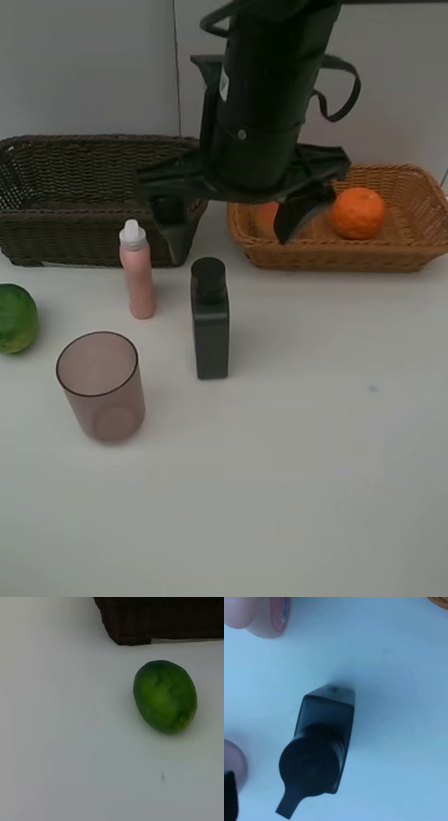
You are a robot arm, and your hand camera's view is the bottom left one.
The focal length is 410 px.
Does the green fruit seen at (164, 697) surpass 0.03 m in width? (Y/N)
Y

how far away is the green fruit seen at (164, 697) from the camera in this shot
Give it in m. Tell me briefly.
The green fruit seen at (164, 697) sits 0.421 m from the camera.

